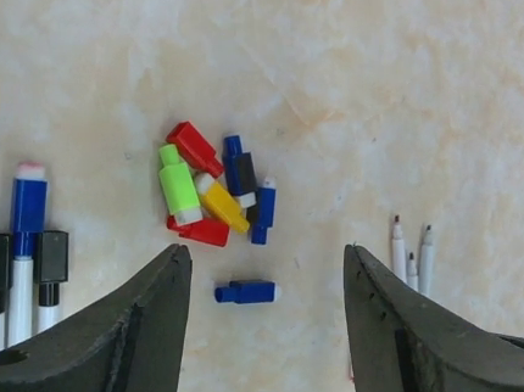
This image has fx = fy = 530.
Report the depth value at the lone blue cap at (x=245, y=290). (Unit: cm) Use a full sentence.
Measured from the camera, the lone blue cap at (x=245, y=290) is 29.5cm away.
What lateral offset do the fingertips have to make up to be aligned with the lone blue cap at (x=245, y=290)? (Unit: cm) Use a full sentence.
The left/right gap between the gripper fingers and the lone blue cap at (x=245, y=290) measures 1.2cm to the left.
